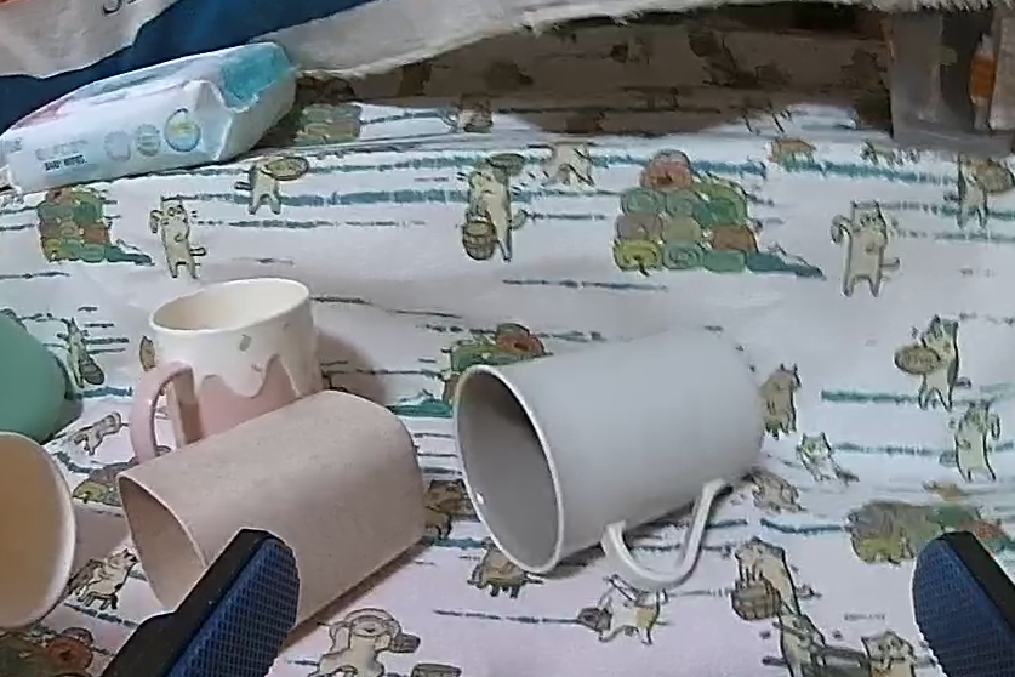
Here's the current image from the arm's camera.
**If you cut out the grey mug at pixel x=608, y=436 and the beige tumbler and pasted them in a row reversing their left-to-right order, which would be leftmost, the beige tumbler or the grey mug at pixel x=608, y=436?
A) the grey mug
B) the beige tumbler**
A

**If objects are stored in an array ordered by image column, with index 0 at the left, which gets index 0: the beige tumbler or the grey mug at pixel x=608, y=436?
A) the beige tumbler
B) the grey mug**
A

**The pink-and-cream mug at pixel x=233, y=369 should sit in the middle of the final image. Adding canvas is not allowed, only trimming: which side, left or right?
A) right
B) left**
A

**Splitting the photo down the middle, which half would be wrong to throw away if the pink-and-cream mug at pixel x=233, y=369 is needed, left or right?
A) left
B) right**
A

